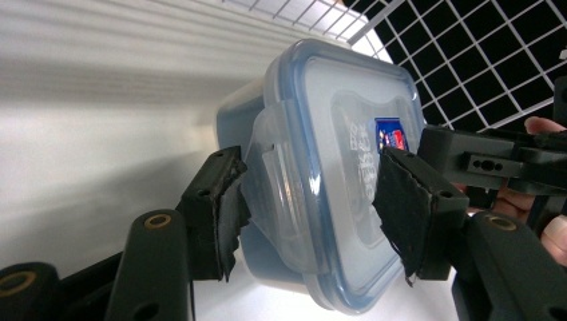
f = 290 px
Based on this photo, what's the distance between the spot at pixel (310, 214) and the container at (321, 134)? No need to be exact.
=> 2 cm.
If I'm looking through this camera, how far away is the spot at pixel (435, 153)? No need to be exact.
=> 14 cm.
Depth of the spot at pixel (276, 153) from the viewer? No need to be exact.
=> 8 cm.
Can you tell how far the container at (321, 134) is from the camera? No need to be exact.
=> 8 cm.
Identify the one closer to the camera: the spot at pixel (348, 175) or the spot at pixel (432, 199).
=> The spot at pixel (432, 199).
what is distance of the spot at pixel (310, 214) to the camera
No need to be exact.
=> 8 cm.
